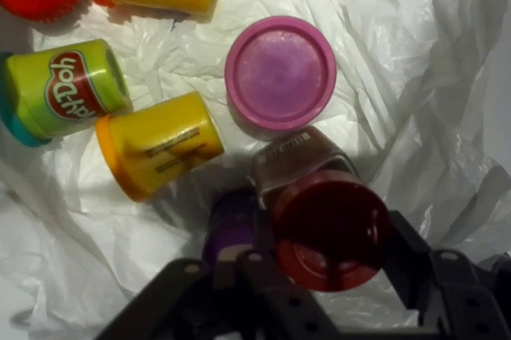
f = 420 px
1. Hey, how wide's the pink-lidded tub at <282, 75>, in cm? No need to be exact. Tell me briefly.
Something like 5cm.
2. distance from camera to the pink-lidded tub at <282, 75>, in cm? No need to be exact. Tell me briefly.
About 19cm from the camera.
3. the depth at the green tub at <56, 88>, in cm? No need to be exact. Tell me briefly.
Close to 20cm.
